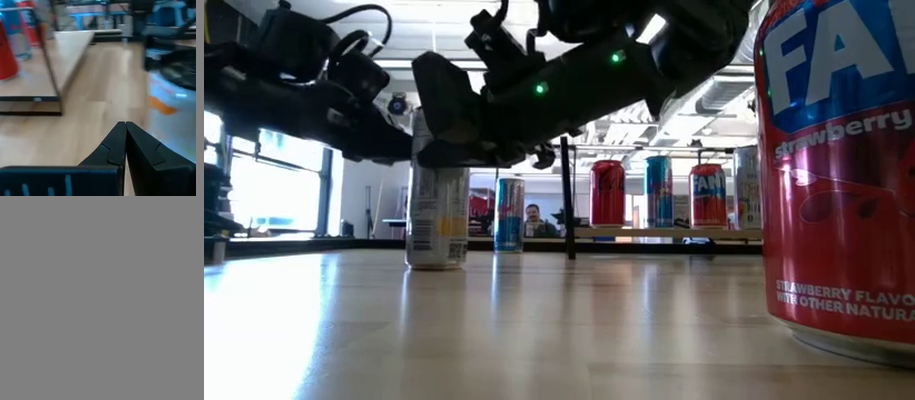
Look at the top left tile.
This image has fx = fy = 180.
Quick one: the point at 134,43 or the point at 7,155, which is farther out from the camera?
The point at 134,43 is more distant.
Where along the depth axis is the point at 81,15, counting from the camera?
1685 mm from the camera.
Is the point at 114,115 farther from the camera than the point at 116,54?
no
Report the depth value at the point at 38,51.
Estimated at 499 mm.
Say the depth of the point at 113,74.
Roughly 440 mm from the viewpoint.
